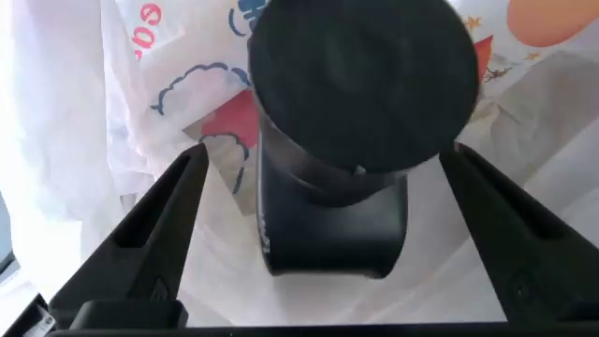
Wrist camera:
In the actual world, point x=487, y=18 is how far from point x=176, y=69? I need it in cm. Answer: 15.2 cm
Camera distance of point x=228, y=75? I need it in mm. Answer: 177 mm
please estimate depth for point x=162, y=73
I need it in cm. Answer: 17.1 cm
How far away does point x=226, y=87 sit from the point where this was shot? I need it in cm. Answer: 17.7 cm
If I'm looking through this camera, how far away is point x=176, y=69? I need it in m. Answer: 0.174 m
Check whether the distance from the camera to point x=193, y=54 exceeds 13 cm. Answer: Yes
